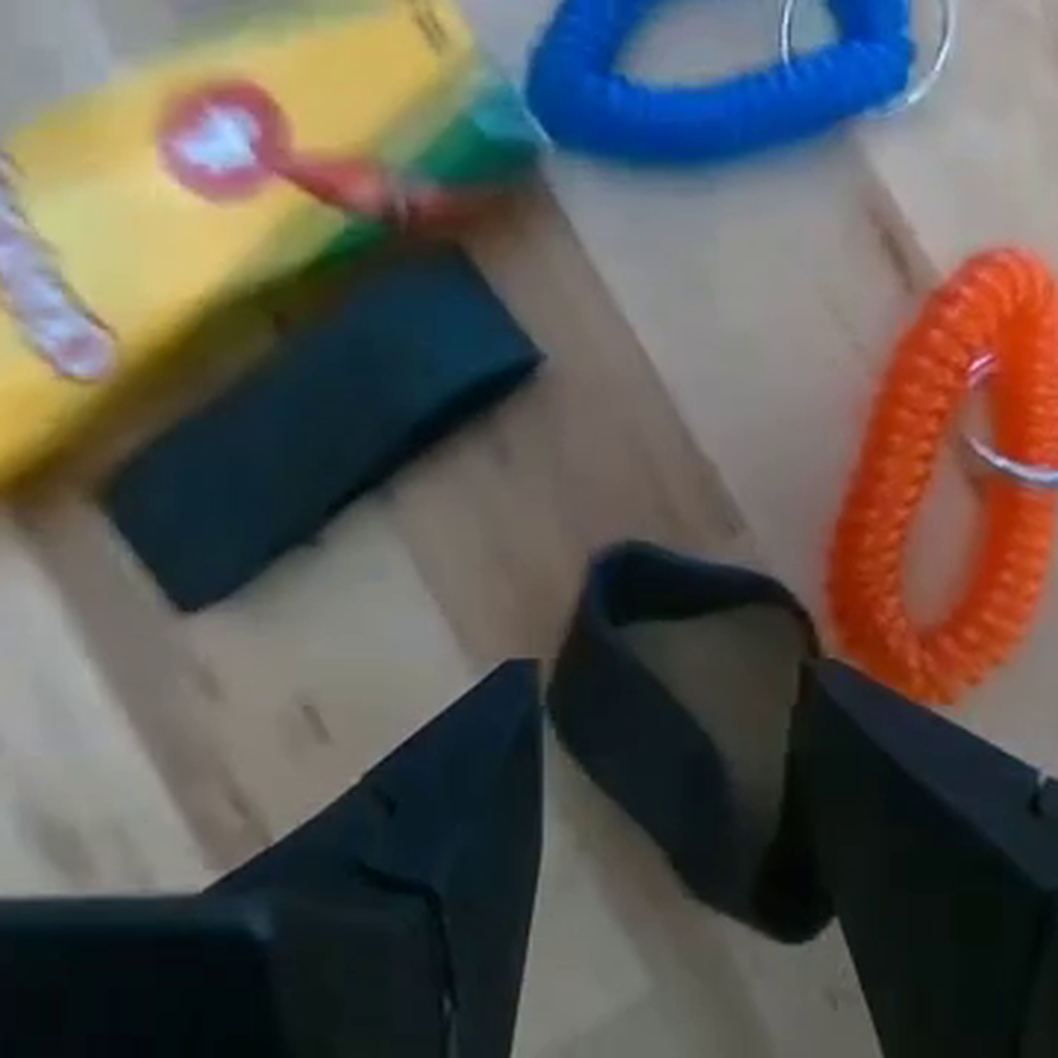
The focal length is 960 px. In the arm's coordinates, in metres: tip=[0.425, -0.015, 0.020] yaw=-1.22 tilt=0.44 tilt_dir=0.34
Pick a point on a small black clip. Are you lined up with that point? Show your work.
Small black clip: pixel (689, 733)
Going straight down, the gripper lands at: (681, 679)
Gap right in the image ≈ 0.001 m
Gap up in the image ≈ -0.007 m
Image right, in the arm's axes = (cos(yaw), sin(yaw)) = (cos(-1.22), sin(-1.22)) = (0.344, -0.939)
Image up, in the arm's axes = (-sin(yaw), cos(yaw)) = (0.939, 0.344)
Move = gap right × image right + gap up × image up = 0.001 × (0.344, -0.939) + (-0.007) × (0.939, 0.344) = (-0.006, -0.003) m
New position = tip + move = (0.425, -0.015) + (-0.006, -0.003) = (0.419, -0.018) m
Length of the move = √((-0.006)² + (-0.003)²) = 0.007 m
Lined up (within 0.02 m)? 0.007 < 0.02, so yes
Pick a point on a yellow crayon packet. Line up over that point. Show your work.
Yellow crayon packet: pixel (110, 251)
Going straight down, the gripper lands at: (681, 679)
Gap right in the image ≈ -0.069 m
Gap up in the image ≈ 0.052 m
Image right, in the arm's axes = (cos(yaw), sin(yaw)) = (cos(-1.22), sin(-1.22)) = (0.344, -0.939)
Image up, in the arm's axes = (-sin(yaw), cos(yaw)) = (0.939, 0.344)
Move = gap right × image right + gap up × image up = -0.069 × (0.344, -0.939) + 0.052 × (0.939, 0.344) = (0.025, 0.083) m
New position = tip + move = (0.425, -0.015) + (0.025, 0.083) = (0.450, 0.068) m
Length of the move = √(0.025² + 0.083²) = 0.087 m
Lined up already (within 0.02 m)? 0.087 ≥ 0.02, so no
